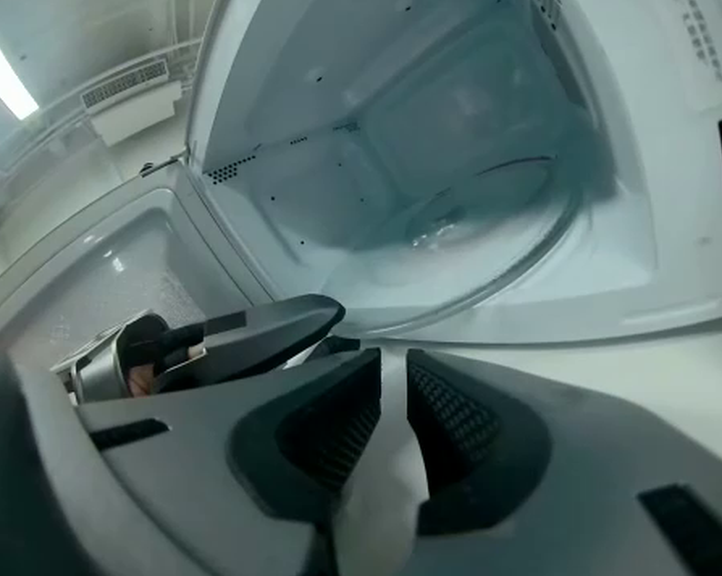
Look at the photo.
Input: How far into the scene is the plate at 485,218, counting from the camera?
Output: 17.2 centimetres
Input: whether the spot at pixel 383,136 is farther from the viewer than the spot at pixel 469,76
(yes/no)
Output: yes
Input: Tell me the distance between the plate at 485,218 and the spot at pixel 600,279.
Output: 11.6 centimetres
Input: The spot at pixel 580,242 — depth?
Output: 8.7 centimetres
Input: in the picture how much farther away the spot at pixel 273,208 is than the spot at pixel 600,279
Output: 20.0 centimetres
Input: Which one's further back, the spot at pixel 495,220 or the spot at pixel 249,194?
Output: the spot at pixel 249,194
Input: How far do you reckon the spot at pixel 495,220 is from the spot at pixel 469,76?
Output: 21.4 centimetres
